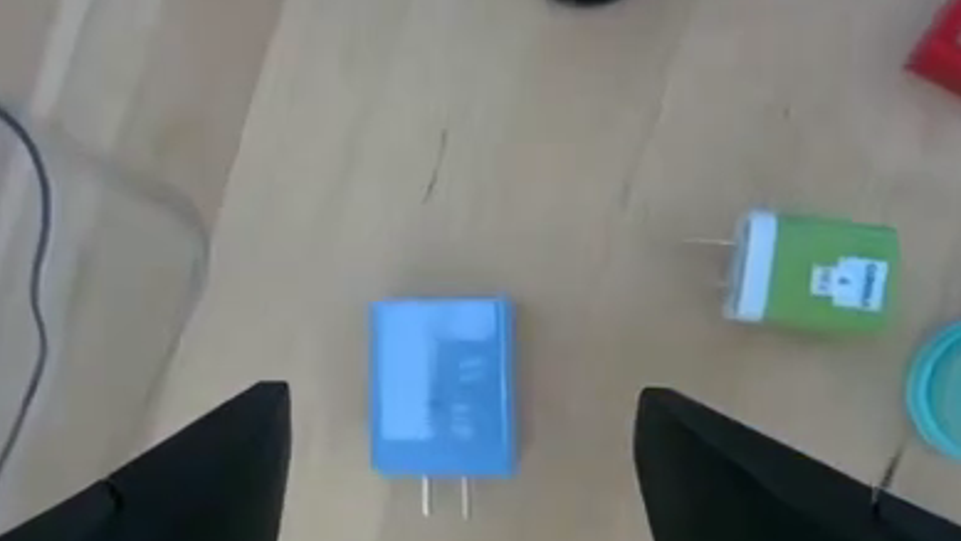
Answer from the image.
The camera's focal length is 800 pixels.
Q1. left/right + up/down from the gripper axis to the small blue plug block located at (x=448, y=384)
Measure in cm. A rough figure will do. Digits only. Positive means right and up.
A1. 1, -6

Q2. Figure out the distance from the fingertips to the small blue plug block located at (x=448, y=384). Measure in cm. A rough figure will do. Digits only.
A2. 14

